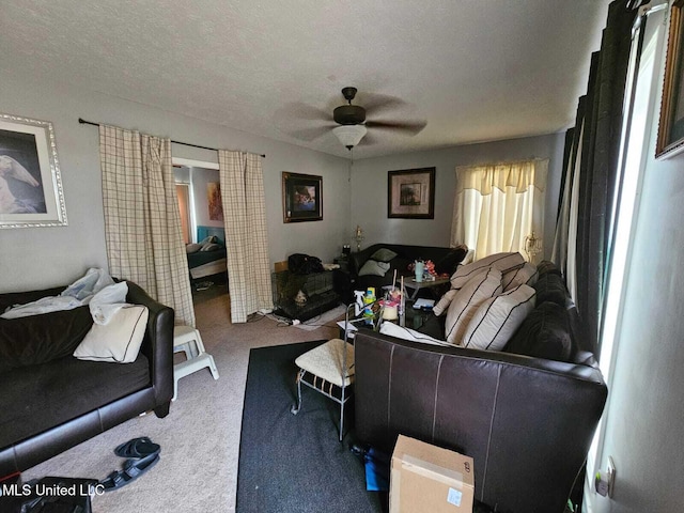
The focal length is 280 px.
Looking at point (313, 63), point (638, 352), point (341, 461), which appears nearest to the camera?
point (638, 352)

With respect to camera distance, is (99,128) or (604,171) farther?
(99,128)

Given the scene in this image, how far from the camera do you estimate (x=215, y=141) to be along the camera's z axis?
10.7 ft

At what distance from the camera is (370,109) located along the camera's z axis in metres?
2.71

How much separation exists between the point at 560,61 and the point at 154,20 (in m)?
2.49

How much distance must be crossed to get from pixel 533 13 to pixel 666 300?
1485 mm

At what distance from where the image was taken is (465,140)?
399 centimetres

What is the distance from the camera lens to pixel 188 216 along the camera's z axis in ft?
19.4

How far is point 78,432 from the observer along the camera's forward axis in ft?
5.23

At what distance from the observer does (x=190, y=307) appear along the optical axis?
3.05 m

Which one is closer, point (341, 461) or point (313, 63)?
point (341, 461)

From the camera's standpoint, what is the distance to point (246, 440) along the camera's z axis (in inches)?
67.9

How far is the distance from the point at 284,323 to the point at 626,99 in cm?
342

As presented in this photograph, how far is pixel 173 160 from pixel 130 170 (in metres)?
0.45

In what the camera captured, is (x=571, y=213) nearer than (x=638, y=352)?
No

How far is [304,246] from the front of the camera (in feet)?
15.0

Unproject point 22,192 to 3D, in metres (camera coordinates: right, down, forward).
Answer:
(-2.43, -0.48, 2.12)

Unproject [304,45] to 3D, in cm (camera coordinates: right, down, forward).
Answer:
(-23, -127, 168)

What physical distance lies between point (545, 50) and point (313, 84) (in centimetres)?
156

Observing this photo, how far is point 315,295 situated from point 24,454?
2903 mm

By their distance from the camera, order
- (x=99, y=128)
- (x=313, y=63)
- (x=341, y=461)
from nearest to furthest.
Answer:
(x=341, y=461), (x=313, y=63), (x=99, y=128)

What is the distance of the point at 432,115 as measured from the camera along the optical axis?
2910 mm

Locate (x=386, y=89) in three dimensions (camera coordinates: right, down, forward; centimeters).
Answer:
(36, -135, 226)
